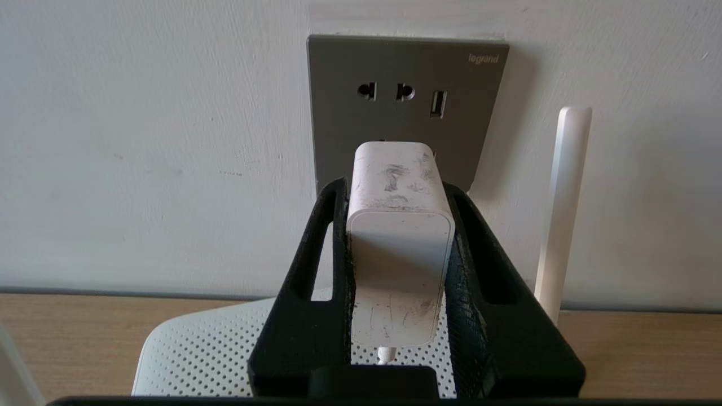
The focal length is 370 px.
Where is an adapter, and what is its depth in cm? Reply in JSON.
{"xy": [397, 225], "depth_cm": 9.6}
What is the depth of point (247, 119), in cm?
19.2
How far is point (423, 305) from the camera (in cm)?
11.1
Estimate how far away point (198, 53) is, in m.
0.172
